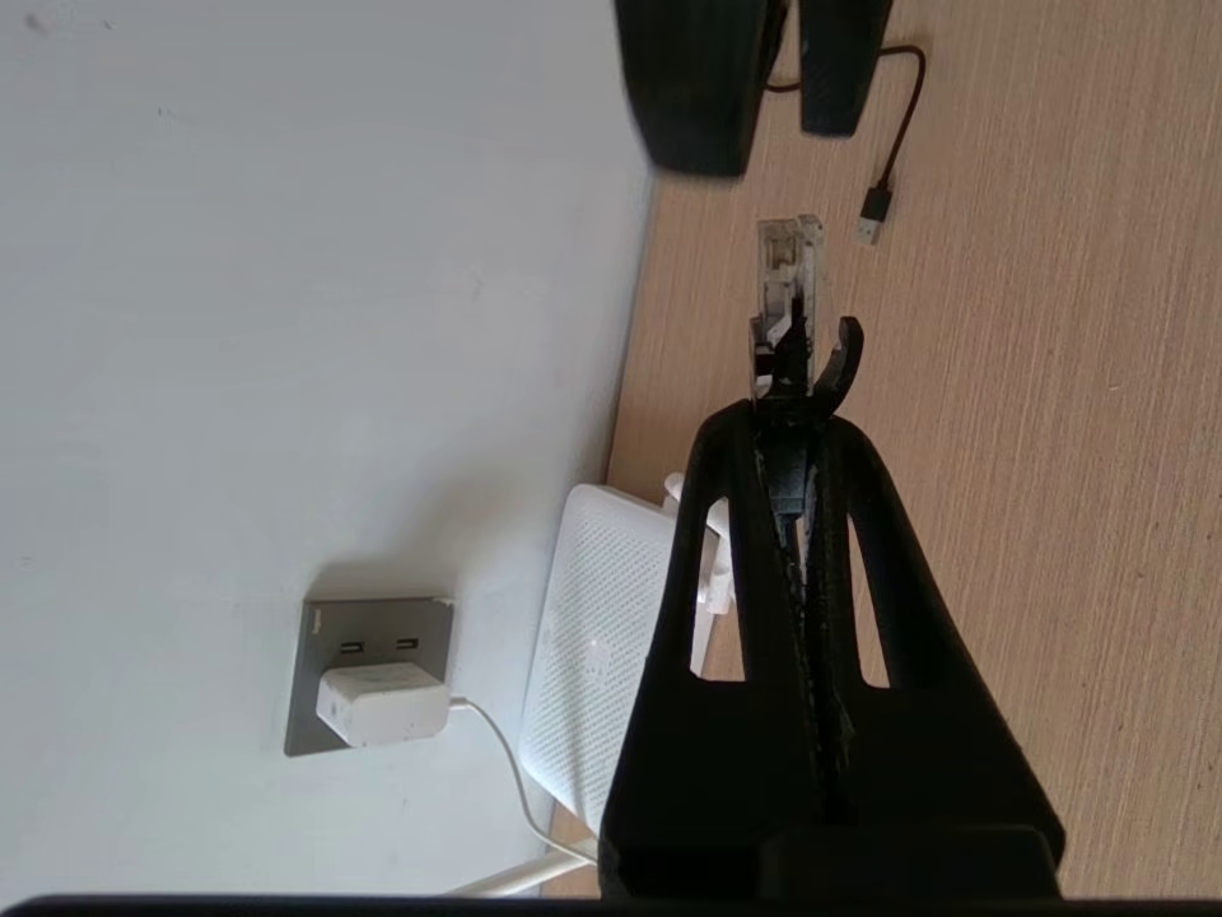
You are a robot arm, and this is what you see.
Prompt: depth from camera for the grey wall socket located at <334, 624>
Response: 45.5cm

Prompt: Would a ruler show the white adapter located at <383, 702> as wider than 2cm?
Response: Yes

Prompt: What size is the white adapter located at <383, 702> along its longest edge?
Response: 7.0cm

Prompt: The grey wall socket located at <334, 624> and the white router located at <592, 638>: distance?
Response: 14.7cm

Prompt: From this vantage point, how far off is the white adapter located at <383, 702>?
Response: 44.3cm

